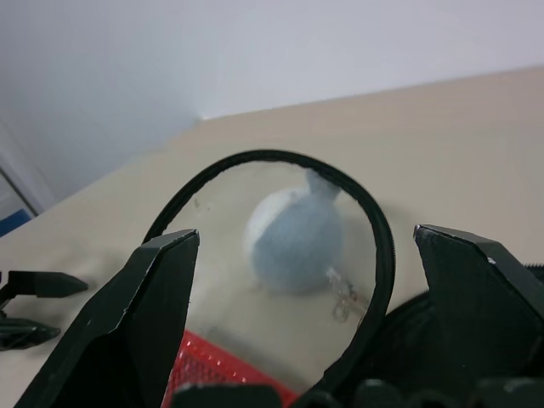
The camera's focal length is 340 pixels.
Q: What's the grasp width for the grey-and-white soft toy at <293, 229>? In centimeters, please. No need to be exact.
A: 7 centimeters
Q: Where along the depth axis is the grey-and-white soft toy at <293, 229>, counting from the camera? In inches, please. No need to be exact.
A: 9 inches
